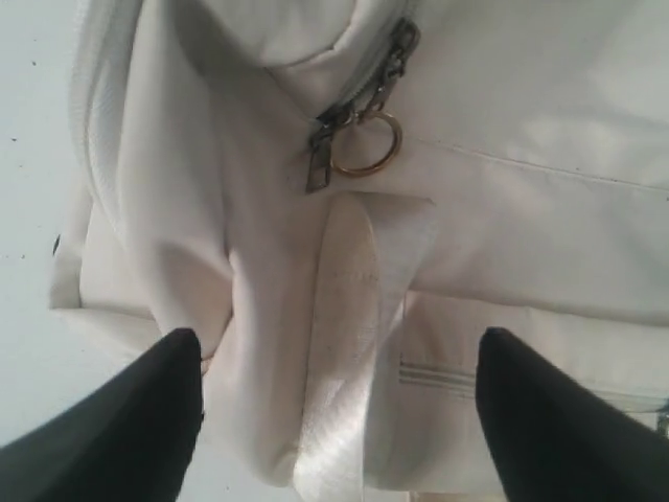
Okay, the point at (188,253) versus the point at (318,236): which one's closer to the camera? point at (188,253)
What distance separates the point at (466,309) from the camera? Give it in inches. 8.5
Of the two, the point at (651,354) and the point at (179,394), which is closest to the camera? point at (179,394)
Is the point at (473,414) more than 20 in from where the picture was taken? no
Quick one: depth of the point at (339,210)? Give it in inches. 7.8
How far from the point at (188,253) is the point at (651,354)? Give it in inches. 8.3
